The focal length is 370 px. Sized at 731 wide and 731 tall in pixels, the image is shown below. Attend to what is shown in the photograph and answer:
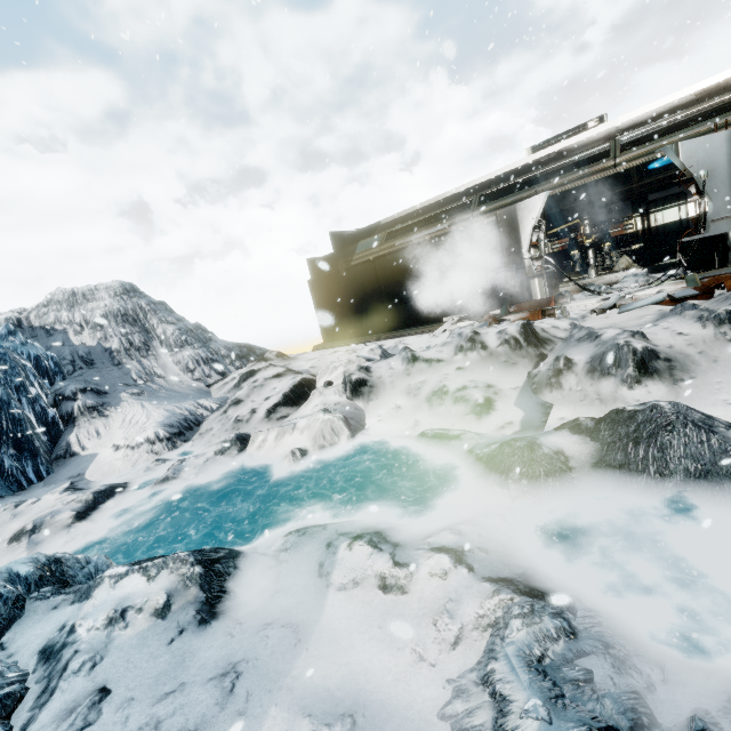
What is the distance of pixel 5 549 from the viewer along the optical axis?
548 cm

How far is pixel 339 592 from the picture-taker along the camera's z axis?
122 inches

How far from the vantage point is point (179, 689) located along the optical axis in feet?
8.24

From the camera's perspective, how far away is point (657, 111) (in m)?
9.58

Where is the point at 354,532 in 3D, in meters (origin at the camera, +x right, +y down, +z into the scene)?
(-0.11, 1.74, 3.80)

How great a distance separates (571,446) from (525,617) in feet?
8.06

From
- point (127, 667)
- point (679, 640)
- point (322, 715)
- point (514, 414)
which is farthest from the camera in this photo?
point (514, 414)

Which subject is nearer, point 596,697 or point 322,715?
point 596,697

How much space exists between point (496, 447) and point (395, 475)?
159cm

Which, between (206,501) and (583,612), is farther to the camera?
(206,501)

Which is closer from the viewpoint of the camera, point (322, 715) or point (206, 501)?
point (322, 715)

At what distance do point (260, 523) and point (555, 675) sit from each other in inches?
155

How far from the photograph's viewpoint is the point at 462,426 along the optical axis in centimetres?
577

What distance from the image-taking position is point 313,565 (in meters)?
3.51

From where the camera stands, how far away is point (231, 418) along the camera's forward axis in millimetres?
9016

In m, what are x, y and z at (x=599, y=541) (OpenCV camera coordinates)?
(2.12, 1.60, 3.31)

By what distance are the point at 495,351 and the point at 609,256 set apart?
11.0 m

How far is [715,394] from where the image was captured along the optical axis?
4.48 m

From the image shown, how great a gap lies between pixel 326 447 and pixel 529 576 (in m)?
4.14

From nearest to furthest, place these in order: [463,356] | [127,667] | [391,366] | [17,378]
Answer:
[127,667], [463,356], [391,366], [17,378]

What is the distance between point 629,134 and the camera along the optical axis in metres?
8.83

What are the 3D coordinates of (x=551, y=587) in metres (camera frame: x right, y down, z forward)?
(1.38, 1.65, 2.72)

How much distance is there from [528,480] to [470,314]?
7.65 metres
